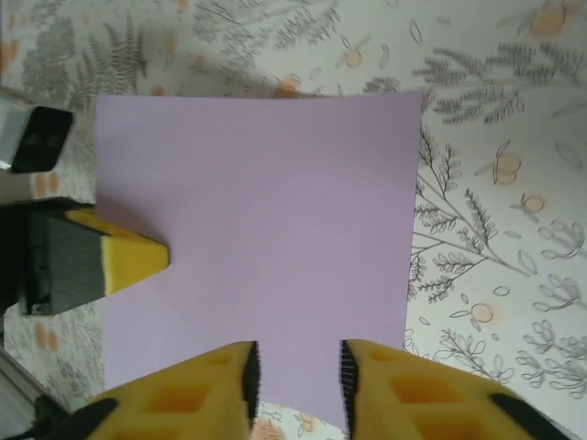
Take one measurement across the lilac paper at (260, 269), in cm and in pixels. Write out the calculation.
Actual size ≈ 20.3 cm
Opposite edges: (258, 100), (262, 396)
Apparent size = √((262 − 258)² + (396 − 100)²) = 296 px
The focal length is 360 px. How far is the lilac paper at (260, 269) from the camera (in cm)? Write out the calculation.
Distance = focal length × actual size / apparent size = 360 × 20.3 / 296 = 24.7 cm
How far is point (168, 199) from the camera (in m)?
0.224
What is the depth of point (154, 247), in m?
0.218
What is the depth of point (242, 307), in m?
0.233
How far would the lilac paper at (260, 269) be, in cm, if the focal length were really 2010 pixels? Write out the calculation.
Distance = focal length × actual size / apparent size = 2010 × 20.3 / 296 = 137.8 cm
